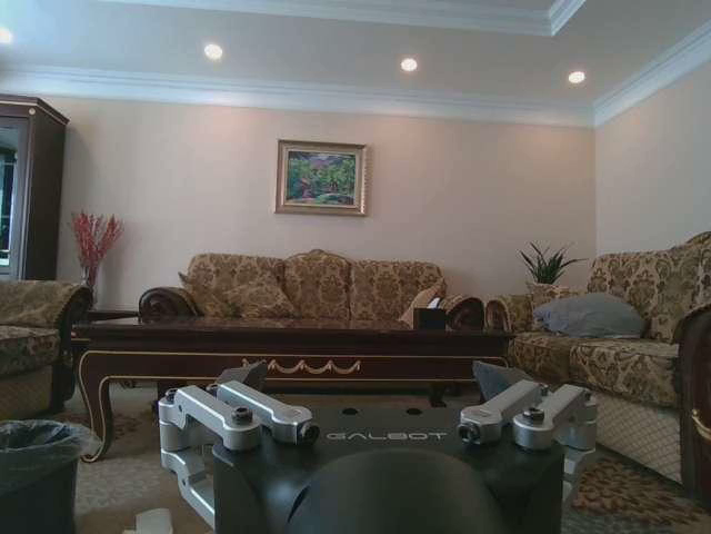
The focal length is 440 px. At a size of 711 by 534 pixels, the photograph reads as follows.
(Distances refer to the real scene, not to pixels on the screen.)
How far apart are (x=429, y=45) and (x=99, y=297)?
324.6 cm

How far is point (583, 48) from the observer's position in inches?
123.52

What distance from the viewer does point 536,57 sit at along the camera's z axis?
3264 mm

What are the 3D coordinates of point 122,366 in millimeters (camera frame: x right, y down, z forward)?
(-841, 356, 1599)

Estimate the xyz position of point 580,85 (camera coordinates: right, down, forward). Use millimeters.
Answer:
(1970, -1584, 3666)

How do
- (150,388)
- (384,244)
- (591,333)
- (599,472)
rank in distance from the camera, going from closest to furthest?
(599,472), (591,333), (150,388), (384,244)

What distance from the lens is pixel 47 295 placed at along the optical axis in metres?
2.159

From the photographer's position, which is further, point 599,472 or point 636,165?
point 636,165

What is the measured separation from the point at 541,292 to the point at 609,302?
0.370m

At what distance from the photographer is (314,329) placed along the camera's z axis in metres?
1.645

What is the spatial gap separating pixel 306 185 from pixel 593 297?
2393 mm

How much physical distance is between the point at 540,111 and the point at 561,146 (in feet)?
1.230

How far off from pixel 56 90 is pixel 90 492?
141.34 inches

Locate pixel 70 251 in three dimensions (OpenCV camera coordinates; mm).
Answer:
(-2301, -154, 3550)

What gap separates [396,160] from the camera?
12.621ft

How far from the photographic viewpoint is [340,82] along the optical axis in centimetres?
375.4

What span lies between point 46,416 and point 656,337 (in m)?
3.009

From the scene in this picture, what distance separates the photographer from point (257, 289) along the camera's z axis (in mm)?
3214

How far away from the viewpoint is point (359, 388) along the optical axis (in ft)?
8.648

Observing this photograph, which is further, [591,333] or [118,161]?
[118,161]

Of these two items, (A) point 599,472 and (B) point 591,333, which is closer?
(A) point 599,472

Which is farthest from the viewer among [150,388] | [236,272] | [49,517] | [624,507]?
[236,272]

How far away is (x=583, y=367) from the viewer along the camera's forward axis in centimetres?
181.8
